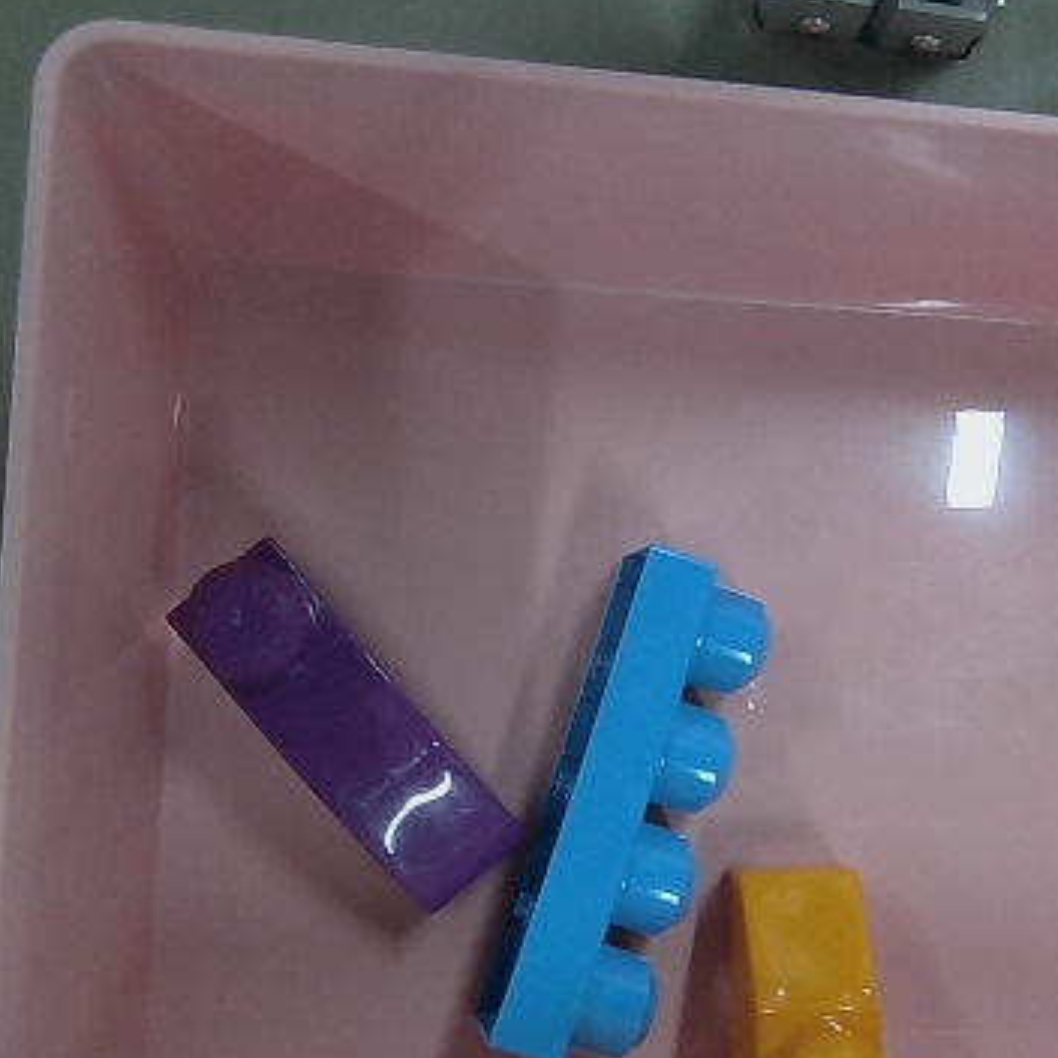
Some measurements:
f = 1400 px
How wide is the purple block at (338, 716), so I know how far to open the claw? 3.1 centimeters
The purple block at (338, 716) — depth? 33.2 centimeters
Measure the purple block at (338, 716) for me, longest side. 9.7 centimeters
